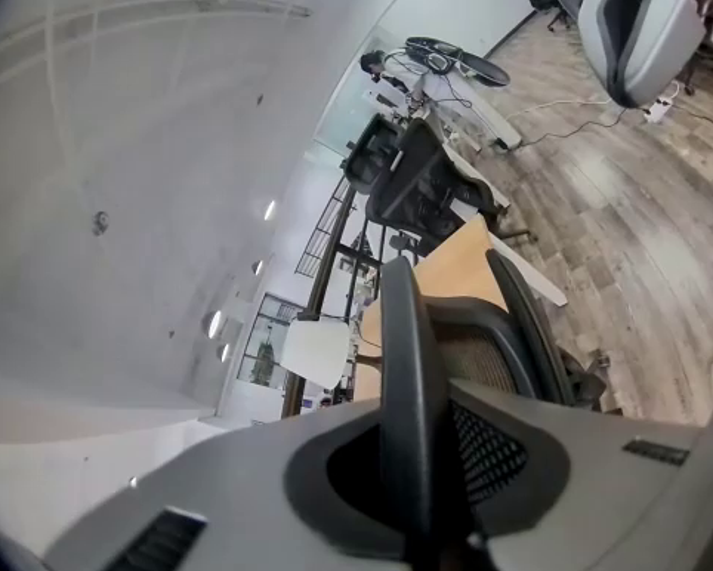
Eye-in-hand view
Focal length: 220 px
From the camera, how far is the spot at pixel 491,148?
I'd say 167.5 cm.
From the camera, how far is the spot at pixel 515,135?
I'd say 126.6 cm.
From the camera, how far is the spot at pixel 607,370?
I'd say 51.7 cm.
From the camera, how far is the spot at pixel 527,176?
I'd say 119.9 cm.
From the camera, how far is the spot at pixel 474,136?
I'd say 182.8 cm.
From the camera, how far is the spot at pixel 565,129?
I'd say 92.4 cm.
